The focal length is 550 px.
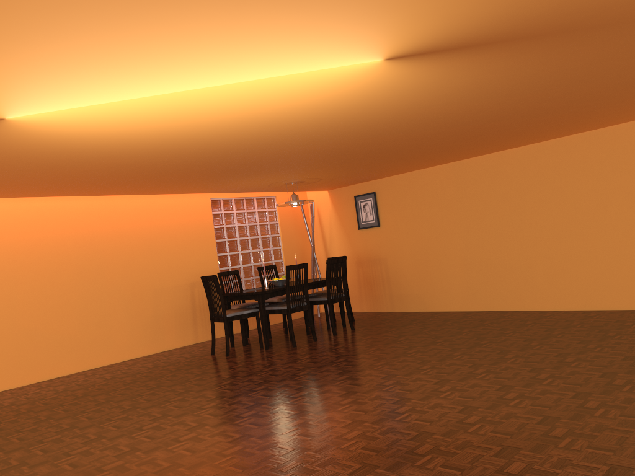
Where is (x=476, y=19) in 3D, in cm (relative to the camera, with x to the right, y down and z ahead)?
(60, -83, 208)

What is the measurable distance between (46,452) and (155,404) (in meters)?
0.85

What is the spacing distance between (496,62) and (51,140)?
7.87 feet

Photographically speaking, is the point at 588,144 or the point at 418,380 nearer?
the point at 418,380

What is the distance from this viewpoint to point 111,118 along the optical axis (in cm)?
278

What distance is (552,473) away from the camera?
2.03 metres

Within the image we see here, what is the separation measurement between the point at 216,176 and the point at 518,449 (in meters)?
3.67

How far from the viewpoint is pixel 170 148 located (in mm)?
3658

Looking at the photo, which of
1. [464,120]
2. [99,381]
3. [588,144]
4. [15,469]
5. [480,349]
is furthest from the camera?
[588,144]

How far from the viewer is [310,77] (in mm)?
2517

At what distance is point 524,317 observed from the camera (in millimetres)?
5442

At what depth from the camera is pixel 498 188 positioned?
5.92 metres

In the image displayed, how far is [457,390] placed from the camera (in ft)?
10.6

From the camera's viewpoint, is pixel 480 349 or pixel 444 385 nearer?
pixel 444 385

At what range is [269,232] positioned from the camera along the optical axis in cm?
745

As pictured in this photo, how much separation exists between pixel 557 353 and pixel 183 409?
2.56 m

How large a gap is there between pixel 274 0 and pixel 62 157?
235cm

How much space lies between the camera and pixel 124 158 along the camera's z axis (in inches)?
149

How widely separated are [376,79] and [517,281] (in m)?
3.86

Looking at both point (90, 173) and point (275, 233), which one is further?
point (275, 233)

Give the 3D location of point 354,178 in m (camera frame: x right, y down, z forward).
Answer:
(0.45, -0.72, 6.68)

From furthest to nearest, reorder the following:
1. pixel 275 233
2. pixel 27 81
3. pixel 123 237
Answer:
pixel 275 233
pixel 123 237
pixel 27 81

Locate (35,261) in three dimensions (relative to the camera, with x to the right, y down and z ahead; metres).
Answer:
(-2.73, 0.23, 5.33)
